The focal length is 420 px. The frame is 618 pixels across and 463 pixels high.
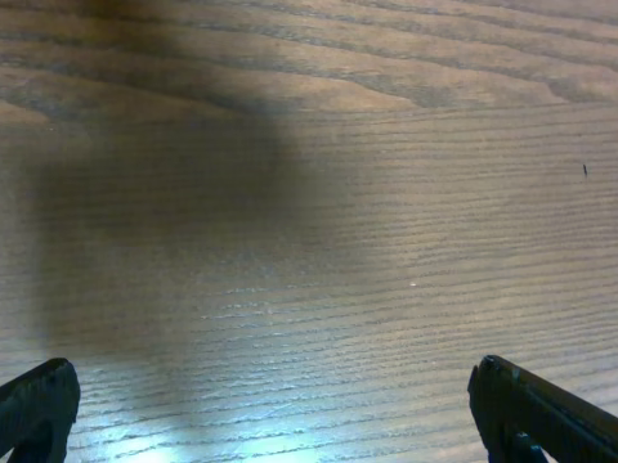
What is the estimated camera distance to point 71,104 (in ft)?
0.531

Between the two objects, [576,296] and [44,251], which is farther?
[576,296]

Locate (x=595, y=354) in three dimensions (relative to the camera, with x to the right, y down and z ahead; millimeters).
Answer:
(144, 62, 221)

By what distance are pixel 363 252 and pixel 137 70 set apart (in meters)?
0.126

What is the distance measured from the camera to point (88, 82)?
0.539ft

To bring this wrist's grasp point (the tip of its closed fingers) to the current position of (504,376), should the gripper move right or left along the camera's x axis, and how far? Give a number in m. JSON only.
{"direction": "right", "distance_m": 0.048}

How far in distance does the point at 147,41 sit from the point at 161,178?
59 mm

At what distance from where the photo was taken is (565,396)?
3.00 inches

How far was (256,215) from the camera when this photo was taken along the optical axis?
0.589ft

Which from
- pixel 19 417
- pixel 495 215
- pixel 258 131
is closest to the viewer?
pixel 19 417

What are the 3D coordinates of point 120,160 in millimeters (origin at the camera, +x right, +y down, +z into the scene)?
(-78, -29, 166)

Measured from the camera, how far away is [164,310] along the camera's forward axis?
0.165 metres

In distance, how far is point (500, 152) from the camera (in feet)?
0.709

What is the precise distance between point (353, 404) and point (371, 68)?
15.4 cm

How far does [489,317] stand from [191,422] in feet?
0.475

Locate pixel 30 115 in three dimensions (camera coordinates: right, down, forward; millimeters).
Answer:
(-111, -46, 157)

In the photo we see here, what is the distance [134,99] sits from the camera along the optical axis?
0.555 feet

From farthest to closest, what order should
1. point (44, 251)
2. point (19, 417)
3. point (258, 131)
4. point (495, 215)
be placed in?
point (495, 215) → point (258, 131) → point (44, 251) → point (19, 417)

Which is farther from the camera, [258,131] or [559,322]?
[559,322]

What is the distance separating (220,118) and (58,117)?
6.5 cm

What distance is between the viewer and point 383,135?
199mm

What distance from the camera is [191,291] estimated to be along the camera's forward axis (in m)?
0.169

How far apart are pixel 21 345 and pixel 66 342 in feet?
0.053

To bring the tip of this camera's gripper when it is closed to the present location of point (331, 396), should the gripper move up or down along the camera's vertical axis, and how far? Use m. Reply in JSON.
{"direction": "down", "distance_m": 0.038}

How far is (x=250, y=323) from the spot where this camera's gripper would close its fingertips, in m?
0.082

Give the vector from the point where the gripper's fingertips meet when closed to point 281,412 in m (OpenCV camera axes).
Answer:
(-0.004, 0.042, 0.081)

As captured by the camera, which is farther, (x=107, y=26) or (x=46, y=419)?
(x=107, y=26)
